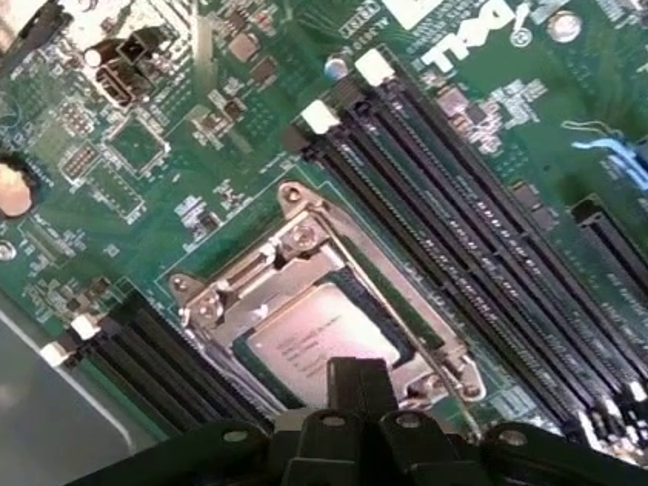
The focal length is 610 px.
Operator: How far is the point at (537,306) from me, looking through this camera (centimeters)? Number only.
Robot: 19.5
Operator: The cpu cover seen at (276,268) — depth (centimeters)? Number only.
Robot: 20.2
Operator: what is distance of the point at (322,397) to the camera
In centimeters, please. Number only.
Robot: 22.0
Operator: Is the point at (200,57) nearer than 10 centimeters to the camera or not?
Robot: No.
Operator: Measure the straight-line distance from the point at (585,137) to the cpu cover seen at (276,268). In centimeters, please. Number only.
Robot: 10.3
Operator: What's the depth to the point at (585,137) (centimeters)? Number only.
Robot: 17.4
